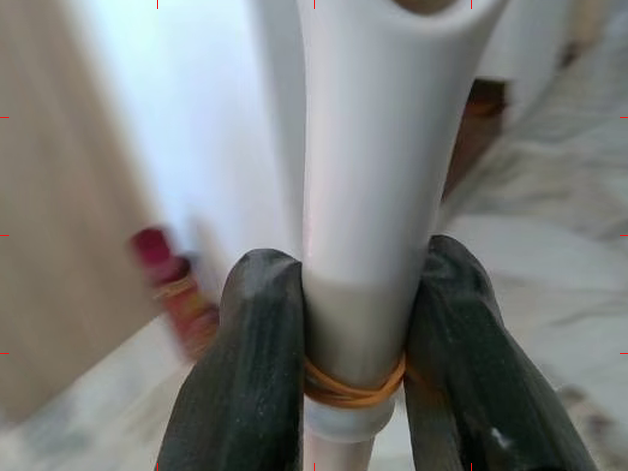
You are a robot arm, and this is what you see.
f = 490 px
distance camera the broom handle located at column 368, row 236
roughly 7 centimetres
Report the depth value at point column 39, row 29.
roughly 82 centimetres
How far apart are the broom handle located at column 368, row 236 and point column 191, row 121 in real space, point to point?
roughly 79 centimetres
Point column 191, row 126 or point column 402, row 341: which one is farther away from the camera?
point column 191, row 126
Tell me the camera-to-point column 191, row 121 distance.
roughly 81 centimetres
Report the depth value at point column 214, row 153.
roughly 82 centimetres
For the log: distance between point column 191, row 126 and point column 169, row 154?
roughly 11 centimetres
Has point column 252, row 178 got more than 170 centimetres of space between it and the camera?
nope
